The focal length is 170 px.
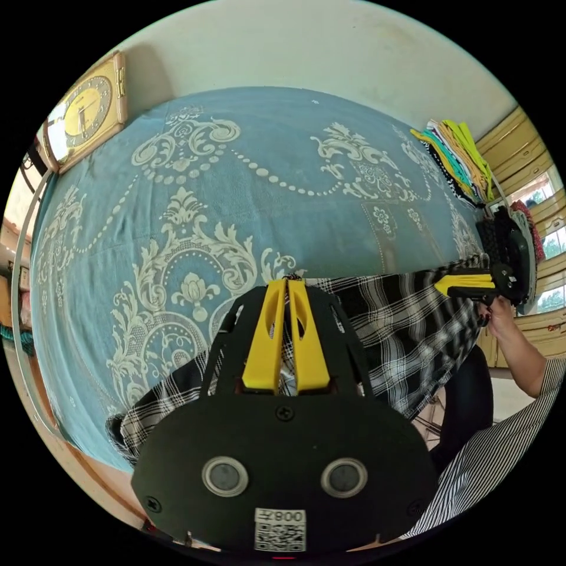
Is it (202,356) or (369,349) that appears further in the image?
(369,349)

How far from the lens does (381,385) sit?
20.7 cm

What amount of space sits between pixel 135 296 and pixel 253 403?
23.1cm

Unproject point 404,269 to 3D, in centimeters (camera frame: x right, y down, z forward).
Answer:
(22.0, -3.2, 25.6)

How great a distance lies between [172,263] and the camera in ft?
0.624

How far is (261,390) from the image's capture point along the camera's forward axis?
61 millimetres

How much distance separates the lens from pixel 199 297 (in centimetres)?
19.1

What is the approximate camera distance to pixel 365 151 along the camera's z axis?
0.301 m

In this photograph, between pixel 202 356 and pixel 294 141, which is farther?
pixel 294 141

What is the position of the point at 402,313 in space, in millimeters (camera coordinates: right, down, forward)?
(196, 45, 233)

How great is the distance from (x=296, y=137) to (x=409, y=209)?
295 mm

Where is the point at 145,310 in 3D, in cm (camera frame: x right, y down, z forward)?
(-18.5, 3.1, 17.3)

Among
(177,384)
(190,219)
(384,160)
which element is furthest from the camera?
(384,160)

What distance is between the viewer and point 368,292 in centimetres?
21.8

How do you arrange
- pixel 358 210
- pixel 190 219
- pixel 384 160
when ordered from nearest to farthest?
1. pixel 190 219
2. pixel 358 210
3. pixel 384 160

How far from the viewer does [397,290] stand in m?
0.234

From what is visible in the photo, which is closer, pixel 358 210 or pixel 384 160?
pixel 358 210

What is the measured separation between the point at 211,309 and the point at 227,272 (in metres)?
0.052

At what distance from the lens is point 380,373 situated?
210 millimetres

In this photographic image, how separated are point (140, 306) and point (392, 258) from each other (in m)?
0.402

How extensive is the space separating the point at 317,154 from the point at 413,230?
0.834 ft

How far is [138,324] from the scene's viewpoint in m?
0.167

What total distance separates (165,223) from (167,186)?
0.077 meters
